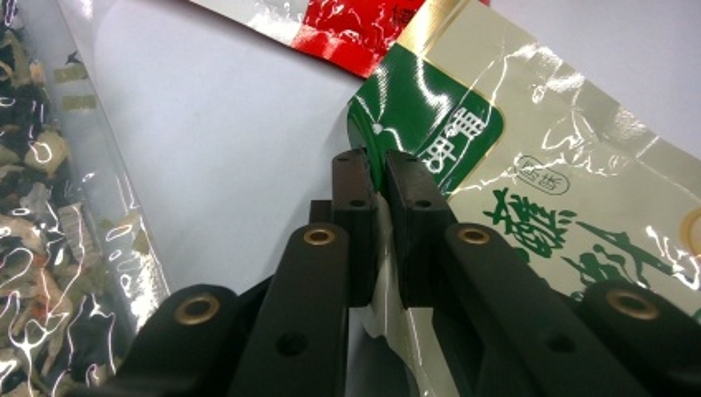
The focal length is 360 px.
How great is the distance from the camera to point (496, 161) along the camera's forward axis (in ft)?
0.341

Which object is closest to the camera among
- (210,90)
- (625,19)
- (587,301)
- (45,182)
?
(587,301)

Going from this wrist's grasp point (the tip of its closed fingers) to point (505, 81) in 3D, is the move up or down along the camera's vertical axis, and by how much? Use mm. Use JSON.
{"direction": "up", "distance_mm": 30}

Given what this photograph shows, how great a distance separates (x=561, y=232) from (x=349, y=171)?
0.199 ft

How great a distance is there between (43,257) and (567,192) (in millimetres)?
139

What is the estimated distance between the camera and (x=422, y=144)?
4.10 inches

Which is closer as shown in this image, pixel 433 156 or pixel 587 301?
pixel 587 301

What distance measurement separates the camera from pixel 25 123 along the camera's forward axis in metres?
0.103

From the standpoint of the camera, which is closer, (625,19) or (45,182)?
(45,182)

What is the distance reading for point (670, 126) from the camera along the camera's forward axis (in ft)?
0.440

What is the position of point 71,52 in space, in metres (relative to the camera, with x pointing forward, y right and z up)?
(0.117, -0.092, 0.048)

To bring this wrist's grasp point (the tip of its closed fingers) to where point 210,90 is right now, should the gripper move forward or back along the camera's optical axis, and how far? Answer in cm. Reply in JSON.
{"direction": "forward", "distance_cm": 2.0}

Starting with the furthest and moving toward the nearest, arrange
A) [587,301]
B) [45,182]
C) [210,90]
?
[210,90] → [45,182] → [587,301]

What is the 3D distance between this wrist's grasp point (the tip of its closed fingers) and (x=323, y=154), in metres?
0.020

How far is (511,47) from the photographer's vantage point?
109mm

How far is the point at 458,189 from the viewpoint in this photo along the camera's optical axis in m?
0.102

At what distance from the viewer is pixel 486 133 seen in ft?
0.343

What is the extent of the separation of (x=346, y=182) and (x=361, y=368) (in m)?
0.047

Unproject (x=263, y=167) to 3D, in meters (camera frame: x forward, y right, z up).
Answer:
(0.115, -0.028, 0.010)

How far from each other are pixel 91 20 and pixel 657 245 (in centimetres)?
20.5

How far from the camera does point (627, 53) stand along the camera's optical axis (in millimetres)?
151

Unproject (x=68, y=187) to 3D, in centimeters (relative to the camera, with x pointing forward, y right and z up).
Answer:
(9.6, -7.6, 0.3)

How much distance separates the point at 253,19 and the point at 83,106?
0.066 metres

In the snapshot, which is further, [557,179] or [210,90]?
[210,90]

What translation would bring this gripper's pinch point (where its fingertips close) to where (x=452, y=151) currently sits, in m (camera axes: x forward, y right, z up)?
(-0.004, 0.025, 0.009)

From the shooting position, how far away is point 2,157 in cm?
9.7

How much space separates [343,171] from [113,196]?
0.064 meters
